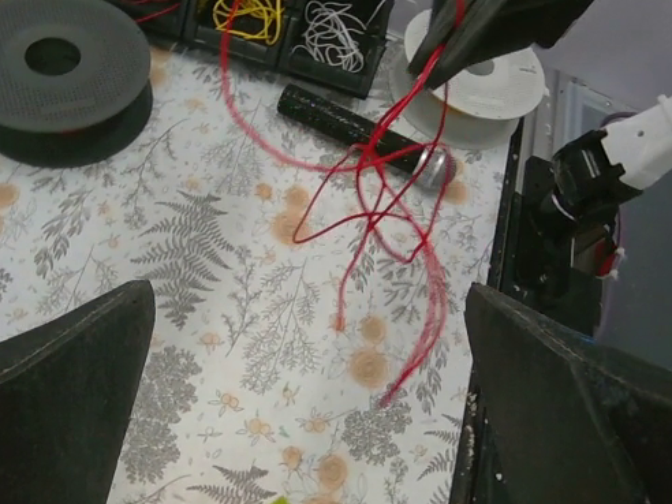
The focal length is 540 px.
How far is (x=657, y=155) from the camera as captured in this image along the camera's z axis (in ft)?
1.735

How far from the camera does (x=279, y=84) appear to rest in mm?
689

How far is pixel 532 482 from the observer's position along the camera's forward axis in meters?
0.111

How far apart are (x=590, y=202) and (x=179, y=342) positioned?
459mm

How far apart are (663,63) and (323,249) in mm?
598

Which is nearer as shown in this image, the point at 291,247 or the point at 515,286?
the point at 291,247

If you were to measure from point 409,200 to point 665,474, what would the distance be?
0.600 metres

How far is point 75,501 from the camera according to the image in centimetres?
10.2

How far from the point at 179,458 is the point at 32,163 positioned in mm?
343

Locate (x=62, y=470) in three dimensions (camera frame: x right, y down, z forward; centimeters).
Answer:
(-5.0, 4.0, 9.7)

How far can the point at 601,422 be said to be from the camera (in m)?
0.084

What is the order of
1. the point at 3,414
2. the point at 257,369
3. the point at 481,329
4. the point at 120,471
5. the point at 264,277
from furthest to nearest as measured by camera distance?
1. the point at 264,277
2. the point at 257,369
3. the point at 120,471
4. the point at 481,329
5. the point at 3,414

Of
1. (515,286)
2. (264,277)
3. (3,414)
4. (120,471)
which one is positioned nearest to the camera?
(3,414)

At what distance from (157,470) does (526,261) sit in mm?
466

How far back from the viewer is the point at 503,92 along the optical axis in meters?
0.695

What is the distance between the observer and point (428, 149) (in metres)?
0.644

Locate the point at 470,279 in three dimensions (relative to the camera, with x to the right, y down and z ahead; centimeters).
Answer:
(15.6, 3.1, 63.3)

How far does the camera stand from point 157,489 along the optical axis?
0.457 m

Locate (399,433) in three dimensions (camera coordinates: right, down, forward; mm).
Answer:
(62, 177, 532)

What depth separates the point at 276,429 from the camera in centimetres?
50.4

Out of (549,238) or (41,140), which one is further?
(549,238)

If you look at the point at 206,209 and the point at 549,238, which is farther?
the point at 549,238

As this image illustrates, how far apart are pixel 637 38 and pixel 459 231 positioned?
414 millimetres
